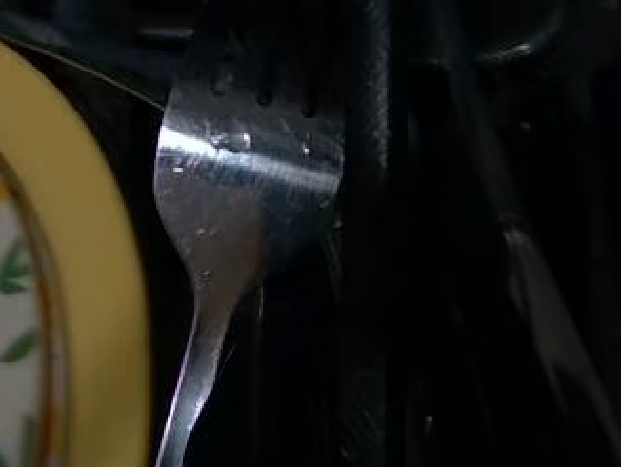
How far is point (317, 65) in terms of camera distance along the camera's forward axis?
9.8 cm

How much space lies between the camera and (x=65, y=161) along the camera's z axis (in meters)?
0.137

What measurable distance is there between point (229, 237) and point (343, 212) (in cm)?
1.4

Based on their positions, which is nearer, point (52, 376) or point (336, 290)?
point (336, 290)

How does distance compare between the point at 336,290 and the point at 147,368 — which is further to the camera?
the point at 147,368

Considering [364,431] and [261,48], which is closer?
[364,431]

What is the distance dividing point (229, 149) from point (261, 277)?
0.058 feet

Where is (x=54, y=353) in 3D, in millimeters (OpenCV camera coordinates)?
(-40, 19, 122)

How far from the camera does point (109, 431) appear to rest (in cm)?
11.4

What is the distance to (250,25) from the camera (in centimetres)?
10.2

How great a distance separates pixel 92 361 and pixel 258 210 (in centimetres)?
4.6

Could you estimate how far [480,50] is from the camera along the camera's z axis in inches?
4.83

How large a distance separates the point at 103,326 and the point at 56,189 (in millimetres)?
29

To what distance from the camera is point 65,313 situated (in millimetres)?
125

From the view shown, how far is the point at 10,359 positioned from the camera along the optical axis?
0.409 ft

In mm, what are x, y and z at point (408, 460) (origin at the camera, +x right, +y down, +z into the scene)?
(9, 20, 72)

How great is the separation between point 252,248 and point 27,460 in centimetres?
5.5

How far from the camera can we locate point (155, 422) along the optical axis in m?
0.115

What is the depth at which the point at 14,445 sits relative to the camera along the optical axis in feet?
0.389

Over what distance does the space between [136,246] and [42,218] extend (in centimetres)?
2.0

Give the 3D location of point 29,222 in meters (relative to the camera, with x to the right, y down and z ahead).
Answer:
(-0.049, -0.002, 0.134)
